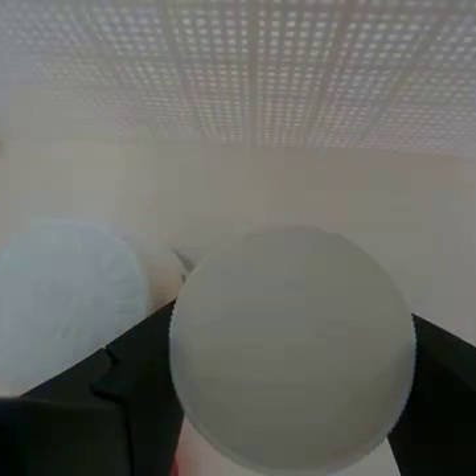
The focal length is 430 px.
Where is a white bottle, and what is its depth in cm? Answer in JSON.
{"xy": [291, 347], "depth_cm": 7.4}
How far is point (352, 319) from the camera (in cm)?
7.4
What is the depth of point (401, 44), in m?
0.126
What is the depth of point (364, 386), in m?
0.072
